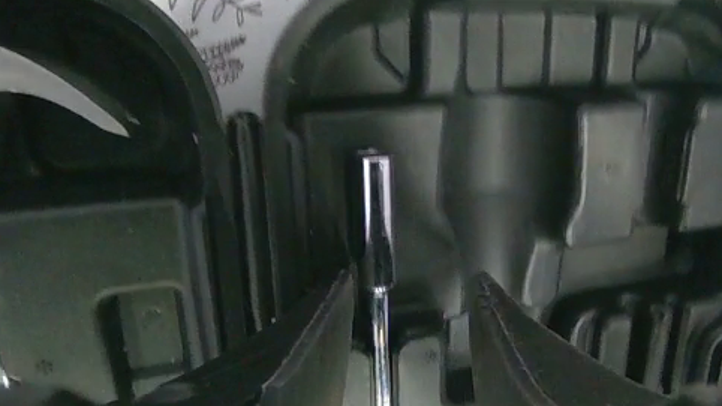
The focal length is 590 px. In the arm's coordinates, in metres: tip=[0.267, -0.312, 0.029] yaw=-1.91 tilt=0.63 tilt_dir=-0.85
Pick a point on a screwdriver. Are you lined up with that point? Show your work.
Screwdriver: pixel (376, 292)
Going straight down, the gripper lands at: (407, 282)
Error right in the picture ≈ -0.009 m
Error up in the picture ≈ 0.002 m
Picture right, in the arm's axes = (cos(yaw), sin(yaw)) = (cos(-1.91), sin(-1.91)) = (-0.333, -0.943)
Picture up, in the arm's axes = (-sin(yaw), cos(yaw)) = (0.943, -0.333)
Move = error right × picture right + error up × picture up = -0.009 × (-0.333, -0.943) + 0.002 × (0.943, -0.333) = (0.005, 0.008) m
Target = tip + move = (0.267, -0.312) + (0.005, 0.008) = (0.272, -0.304) m
Distance to move = √(0.005² + 0.008²) = 0.009 m
Lined up (within 0.02 m)? 0.009 < 0.02, so yes
